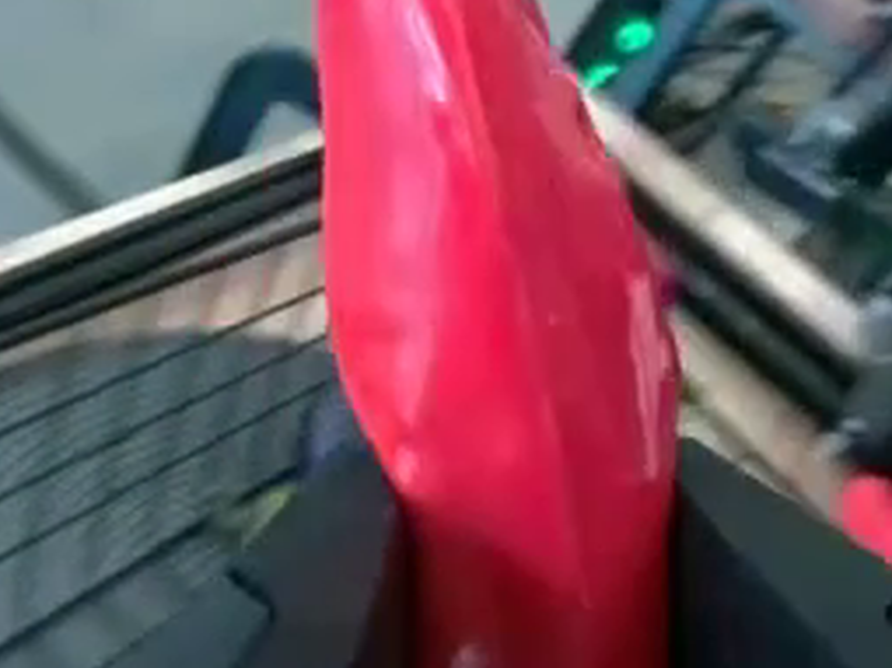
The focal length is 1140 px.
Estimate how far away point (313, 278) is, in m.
0.578
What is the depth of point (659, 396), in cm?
9.1
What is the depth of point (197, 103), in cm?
225.6
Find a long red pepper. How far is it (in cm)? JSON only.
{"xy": [491, 354], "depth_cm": 8.5}
